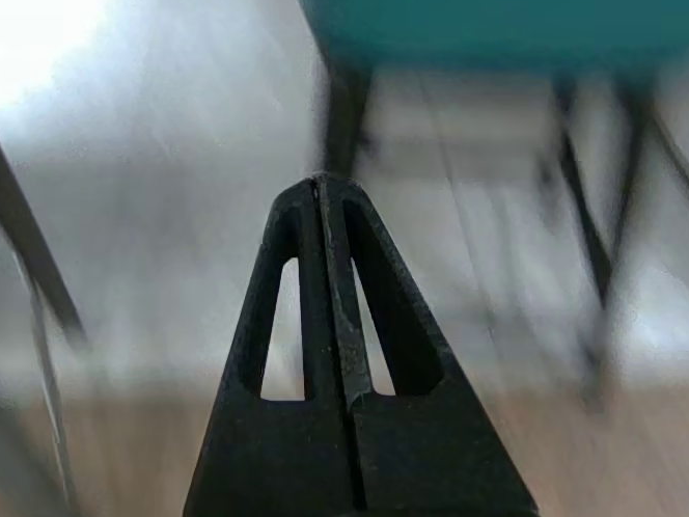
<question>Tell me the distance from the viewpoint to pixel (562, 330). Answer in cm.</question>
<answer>It's about 107.0 centimetres away.</answer>
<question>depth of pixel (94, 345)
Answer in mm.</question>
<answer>Somewhere near 1015 millimetres.</answer>
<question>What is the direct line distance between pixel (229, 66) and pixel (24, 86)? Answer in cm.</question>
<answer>Straight line: 47.2 centimetres.</answer>
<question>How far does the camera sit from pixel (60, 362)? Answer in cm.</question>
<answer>I'd say 99.0 centimetres.</answer>
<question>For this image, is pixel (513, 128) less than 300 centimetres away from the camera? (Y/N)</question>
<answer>Y.</answer>
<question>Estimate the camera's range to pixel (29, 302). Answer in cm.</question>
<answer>Maybe 105.5 centimetres.</answer>
